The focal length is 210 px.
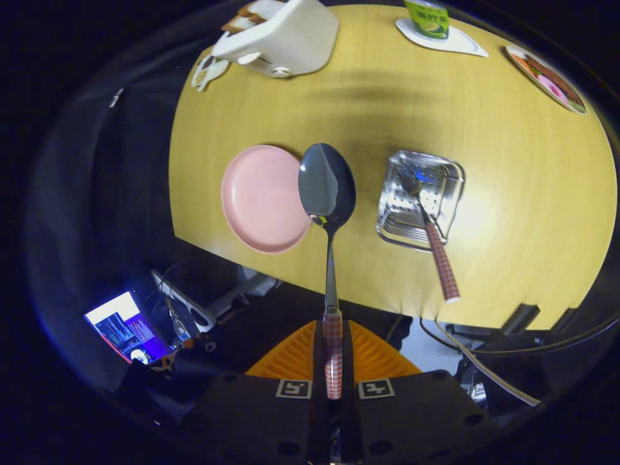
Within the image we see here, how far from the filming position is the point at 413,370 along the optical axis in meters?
0.066

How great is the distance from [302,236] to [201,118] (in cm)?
44.3

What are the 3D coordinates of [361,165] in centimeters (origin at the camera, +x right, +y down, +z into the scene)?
(7.1, -11.2, 28.2)

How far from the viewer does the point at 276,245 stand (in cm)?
38.6

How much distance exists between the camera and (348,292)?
1.147 ft

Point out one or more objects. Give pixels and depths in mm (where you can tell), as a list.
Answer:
- fork (433, 236)
- pink plate (259, 197): 379 mm
- table (498, 161): 180 mm
- spoon (327, 194)
- wire cutlery holder (391, 213)

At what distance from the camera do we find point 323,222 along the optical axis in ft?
0.499

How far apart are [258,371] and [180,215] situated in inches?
24.43

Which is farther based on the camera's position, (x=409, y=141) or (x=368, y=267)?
(x=368, y=267)

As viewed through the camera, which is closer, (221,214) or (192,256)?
(221,214)

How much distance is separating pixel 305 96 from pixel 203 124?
0.952 ft

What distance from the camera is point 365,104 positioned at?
249mm

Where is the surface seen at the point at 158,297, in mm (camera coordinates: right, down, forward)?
(-818, 372, 858)

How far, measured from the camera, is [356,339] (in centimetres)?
10.4

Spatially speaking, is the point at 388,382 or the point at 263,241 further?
the point at 263,241

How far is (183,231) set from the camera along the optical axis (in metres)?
0.573

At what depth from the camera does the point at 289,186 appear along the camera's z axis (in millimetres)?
342

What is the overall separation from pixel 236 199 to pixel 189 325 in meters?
0.788
